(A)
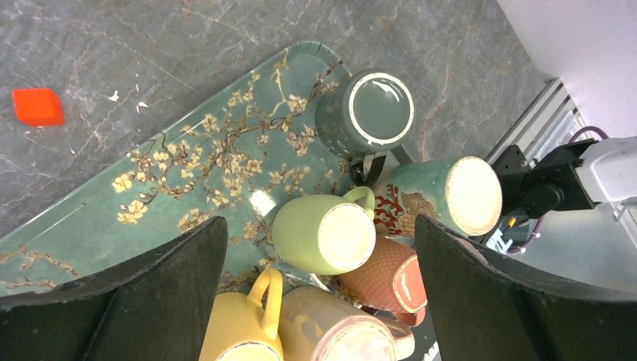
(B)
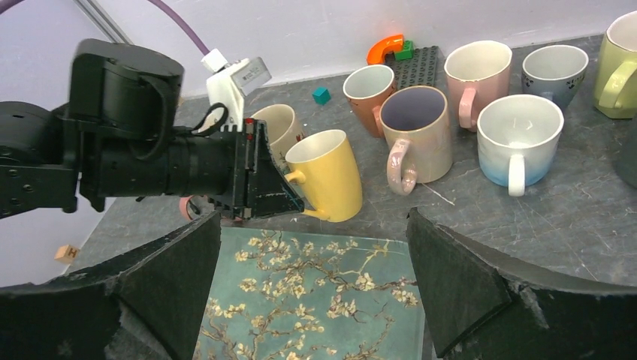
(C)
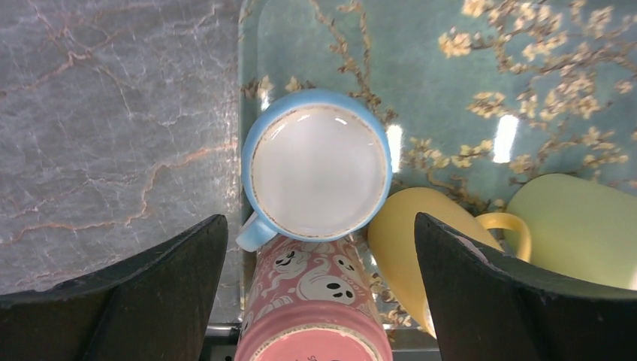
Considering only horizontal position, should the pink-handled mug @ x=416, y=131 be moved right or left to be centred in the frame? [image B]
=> Left
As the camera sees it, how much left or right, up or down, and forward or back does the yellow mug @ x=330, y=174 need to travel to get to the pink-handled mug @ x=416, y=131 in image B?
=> Right 4.1 inches, up 2.1 inches, forward 0.8 inches
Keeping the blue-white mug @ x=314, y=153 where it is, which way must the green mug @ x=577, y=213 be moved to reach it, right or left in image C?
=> Left
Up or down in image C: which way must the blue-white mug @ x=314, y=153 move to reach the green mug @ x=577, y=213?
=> Down
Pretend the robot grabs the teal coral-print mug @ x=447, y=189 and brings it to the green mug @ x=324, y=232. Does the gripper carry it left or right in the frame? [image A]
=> Left
